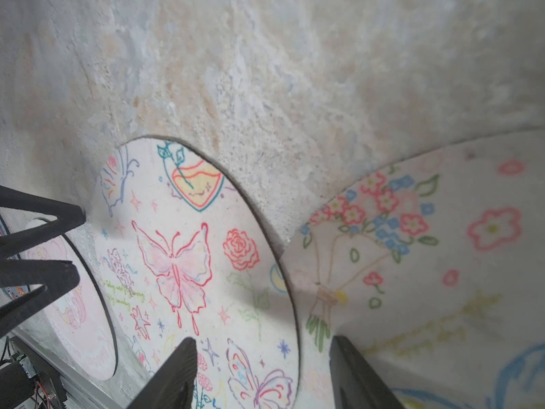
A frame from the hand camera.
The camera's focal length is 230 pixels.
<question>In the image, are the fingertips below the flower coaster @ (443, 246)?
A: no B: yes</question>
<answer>B: yes</answer>
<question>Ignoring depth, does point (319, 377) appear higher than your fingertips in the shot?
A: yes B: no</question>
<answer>B: no</answer>
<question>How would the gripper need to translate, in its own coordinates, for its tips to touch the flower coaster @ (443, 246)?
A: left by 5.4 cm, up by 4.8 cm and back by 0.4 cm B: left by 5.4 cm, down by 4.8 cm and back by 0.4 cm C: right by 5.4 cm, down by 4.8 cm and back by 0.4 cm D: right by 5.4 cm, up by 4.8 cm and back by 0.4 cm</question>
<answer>D: right by 5.4 cm, up by 4.8 cm and back by 0.4 cm</answer>
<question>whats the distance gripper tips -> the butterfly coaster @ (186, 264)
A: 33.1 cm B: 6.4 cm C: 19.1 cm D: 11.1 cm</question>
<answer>B: 6.4 cm</answer>
